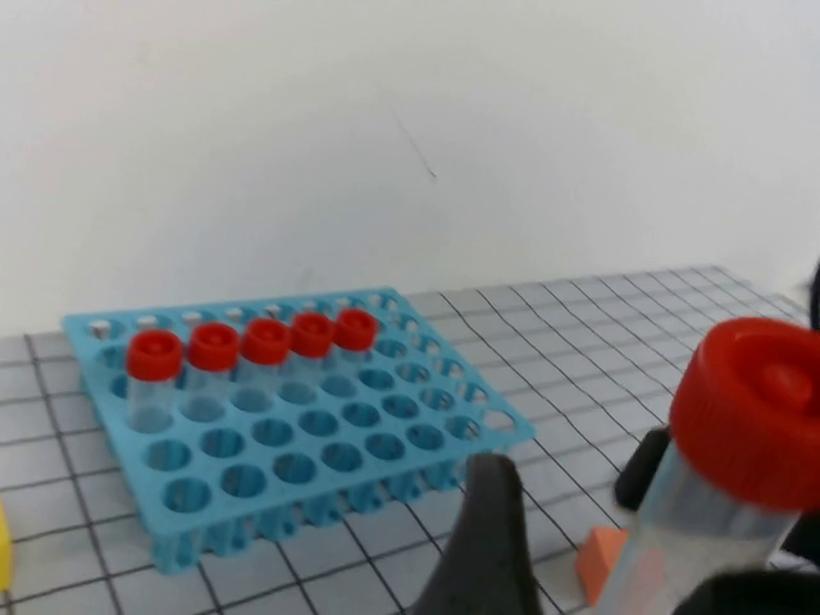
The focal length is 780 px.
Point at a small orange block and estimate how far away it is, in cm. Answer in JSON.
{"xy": [601, 561], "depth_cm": 48.7}
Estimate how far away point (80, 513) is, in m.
0.466
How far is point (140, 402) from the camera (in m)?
0.466
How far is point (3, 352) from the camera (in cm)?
57.0
